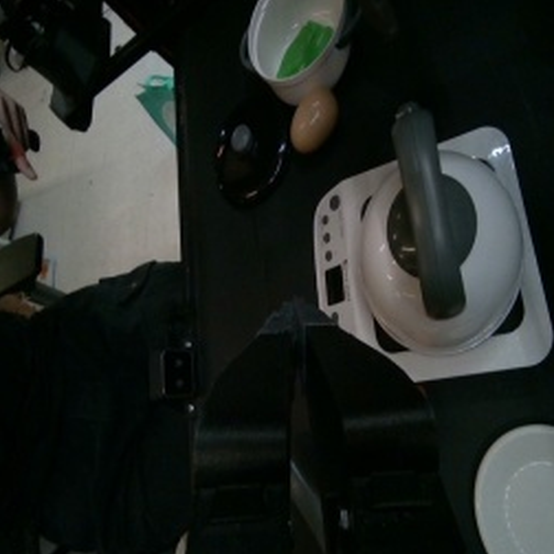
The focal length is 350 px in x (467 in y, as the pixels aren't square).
Determine whether the point at <530, 500> or the point at <528, 214> is closer to the camera.
Answer: I'd say the point at <530, 500>.
How far does the point at <339, 190> sit from the point at <528, 214>?
Answer: Around 0.172 m, point to point.
Give the depth of the point at <484, 146> relative to the camera.
Answer: Roughly 0.316 m from the viewpoint.
